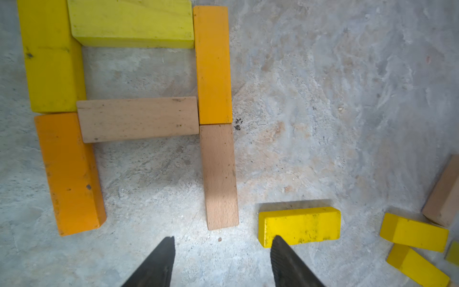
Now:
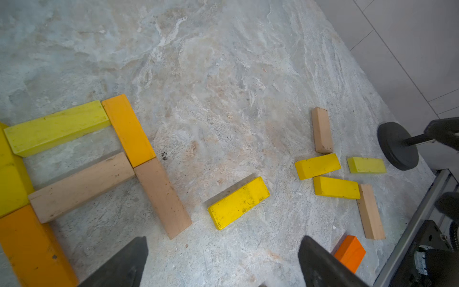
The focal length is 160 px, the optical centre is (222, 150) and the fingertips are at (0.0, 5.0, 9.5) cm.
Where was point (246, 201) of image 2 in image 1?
[308, 232]
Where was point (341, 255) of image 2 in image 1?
out of view
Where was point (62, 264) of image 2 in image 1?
[94, 197]
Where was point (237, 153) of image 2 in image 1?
[325, 164]
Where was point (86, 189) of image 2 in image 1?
[139, 126]
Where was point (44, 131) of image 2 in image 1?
[113, 19]
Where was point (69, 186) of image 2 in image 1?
[122, 112]
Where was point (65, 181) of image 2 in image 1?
[120, 103]
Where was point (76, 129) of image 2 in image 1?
[150, 34]
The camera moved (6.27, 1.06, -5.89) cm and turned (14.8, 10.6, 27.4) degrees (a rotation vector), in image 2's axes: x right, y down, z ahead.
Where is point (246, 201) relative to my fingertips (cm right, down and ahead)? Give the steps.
Match in image 1: (308, 232)
Lens distortion: small
Without the rotation = (308, 232) rotated by (-14.8, -10.6, -27.4) degrees = (320, 231)
Parallax in x = 320 − 246 = 74 px
Pixels from centre = 320 − 222 = 98 px
Depth = (focal length × move right − pixels from centre × move ahead) ÷ parallax = (160 × 6.27 − 98 × (-5.89)) ÷ 74 = (1003.2 − (-577.22)) ÷ 74 = 1580.42 ÷ 74 = 21.4 cm
Right of the camera ≈ 3.2 cm
Down from the camera ≈ 6.4 cm
From the fingertips = (right, down, depth) − fingertips = (3.2, 6.4, 21.4) − (0.0, 5.0, 9.5) = (3.2, 1.4, 11.9) cm
Would closing now pinch that exact spot? no
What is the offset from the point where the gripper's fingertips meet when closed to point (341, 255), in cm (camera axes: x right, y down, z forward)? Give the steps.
Match in image 1: out of view, so can't triangulate
Depth by eye ≈ 24.7 cm
Right of the camera ≈ 18.4 cm
Down from the camera ≈ 15.1 cm
From the fingertips = (right, down, depth) − fingertips = (18.4, 15.1, 24.7) − (0.0, 5.0, 9.5) = (18.4, 10.1, 15.2) cm
Would closing now pinch that exact spot? no
